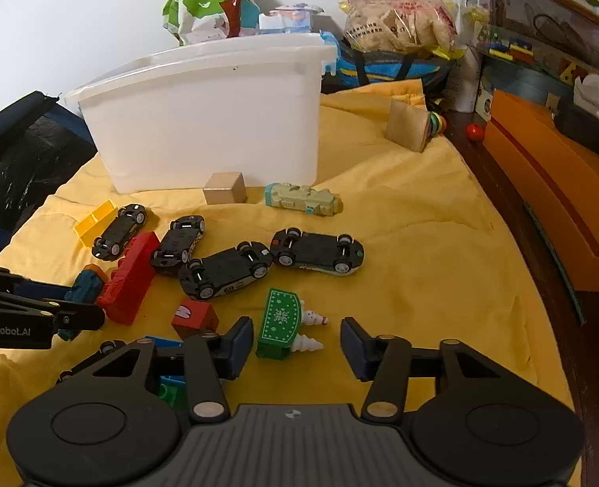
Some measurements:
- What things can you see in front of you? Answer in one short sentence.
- I can see a plastic tub, several upside-down toy cars, some toy blocks, a wooden block and some bags on a cloth.
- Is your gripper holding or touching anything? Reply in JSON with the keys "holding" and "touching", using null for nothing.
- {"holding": null, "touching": null}
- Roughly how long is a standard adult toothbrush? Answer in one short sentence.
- A standard adult toothbrush is roughly 19 centimetres long.
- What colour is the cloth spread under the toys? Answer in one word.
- Yellow
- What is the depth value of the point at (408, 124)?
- 0.348 m
